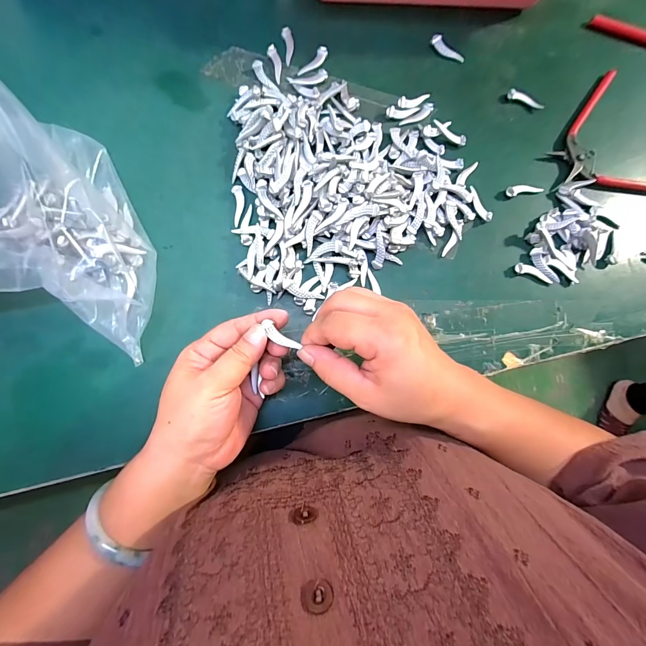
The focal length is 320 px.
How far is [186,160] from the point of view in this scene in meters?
0.308

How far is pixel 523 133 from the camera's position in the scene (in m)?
0.338

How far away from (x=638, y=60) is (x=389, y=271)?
369mm

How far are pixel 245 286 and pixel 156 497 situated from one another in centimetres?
17.1

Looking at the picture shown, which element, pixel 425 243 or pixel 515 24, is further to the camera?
pixel 515 24

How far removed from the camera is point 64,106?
29.8cm

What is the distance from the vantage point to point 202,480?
218 millimetres

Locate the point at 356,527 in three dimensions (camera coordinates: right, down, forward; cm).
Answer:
(1.7, 10.7, 16.9)

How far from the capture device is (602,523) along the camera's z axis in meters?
0.180

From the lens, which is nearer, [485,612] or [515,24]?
[485,612]

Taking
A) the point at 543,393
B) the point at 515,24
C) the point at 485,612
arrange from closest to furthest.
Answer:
the point at 485,612 → the point at 515,24 → the point at 543,393

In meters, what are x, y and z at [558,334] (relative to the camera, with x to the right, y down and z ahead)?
(0.225, 0.011, 0.308)

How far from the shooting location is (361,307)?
20.9cm

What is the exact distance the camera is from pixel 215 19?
1.088 ft

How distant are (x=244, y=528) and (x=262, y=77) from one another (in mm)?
385

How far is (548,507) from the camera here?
18.3cm

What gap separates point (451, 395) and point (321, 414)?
0.117 metres

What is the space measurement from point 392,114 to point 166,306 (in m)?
0.286

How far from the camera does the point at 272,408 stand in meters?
0.277

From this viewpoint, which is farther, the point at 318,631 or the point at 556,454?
the point at 556,454

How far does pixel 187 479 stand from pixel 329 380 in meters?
0.113

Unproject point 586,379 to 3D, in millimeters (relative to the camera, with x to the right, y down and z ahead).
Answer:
(892, 190, 1091)

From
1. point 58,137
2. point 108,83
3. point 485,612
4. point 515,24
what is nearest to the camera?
point 485,612
